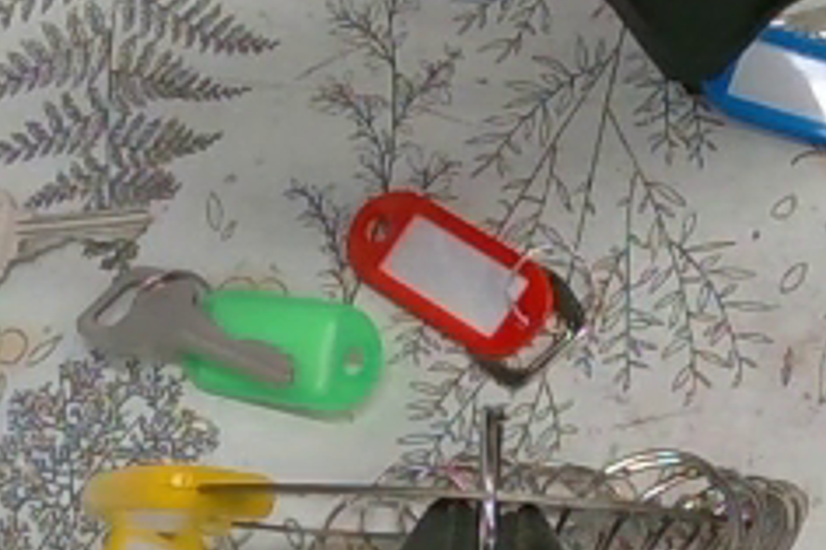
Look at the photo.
Sweeping a ruler's edge top-to-bottom across the picture, which object does it meet first, the red tag at x=470, y=285 or the blue tag at x=820, y=92?
The blue tag
Facing the lens head-on, would the blue tag at x=820, y=92 be off to your right or left?
Left
If some code reports x(the blue tag at x=820, y=92) < x(the red tag at x=470, y=285) for this photo, which way across the image, right or left, does its x-axis run?
Left
